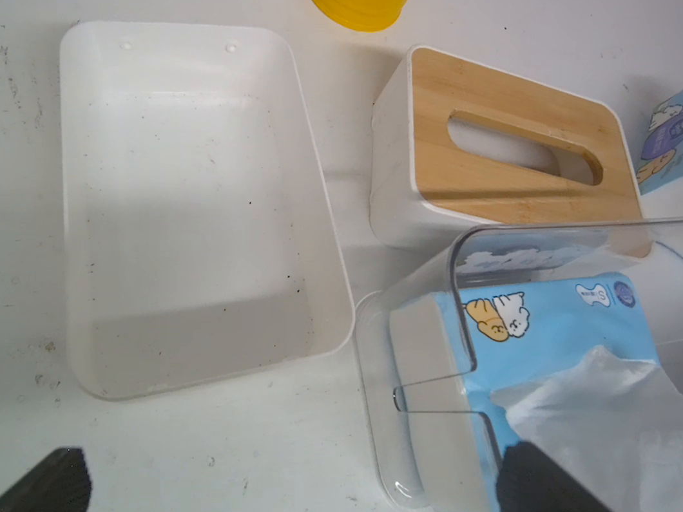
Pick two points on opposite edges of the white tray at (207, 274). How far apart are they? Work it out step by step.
True size ≈ 18.8 cm
Opposite edges: (202, 25), (211, 379)
Size in pixels = √((211 − 202)² + (379 − 25)²) = 354 px
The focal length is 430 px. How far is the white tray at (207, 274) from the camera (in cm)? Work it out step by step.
Depth = focal length × true size ÷ size in pixels = 430 × 18.8 ÷ 354 = 22.8 cm
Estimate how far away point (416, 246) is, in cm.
28.8
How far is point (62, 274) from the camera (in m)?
0.234
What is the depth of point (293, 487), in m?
0.225
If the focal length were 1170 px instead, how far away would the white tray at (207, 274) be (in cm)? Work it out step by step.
Depth = focal length × true size ÷ size in pixels = 1170 × 18.8 ÷ 354 = 62.1 cm
